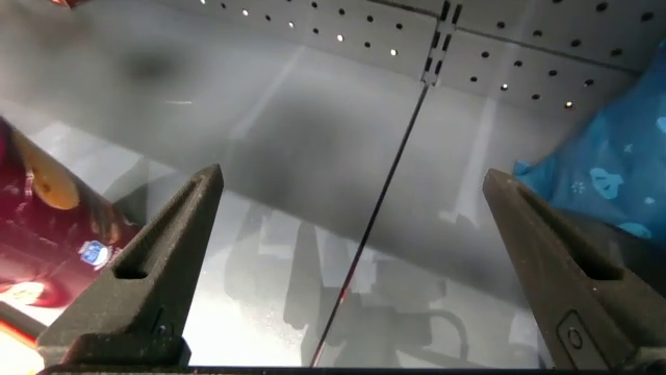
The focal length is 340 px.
depth to the point at <615, 305>	6.7 cm.
the point at <563, 338> distance from viewpoint	7.9 cm.
nearer the camera, the point at <201, 18> or the point at <557, 91>	The point at <557, 91>.
depth at the point at <126, 16>	39.5 cm.
real distance the point at <201, 18> to the point at <423, 58>	25.4 cm.
sensor-to-point at <334, 70> distance	33.2 cm.
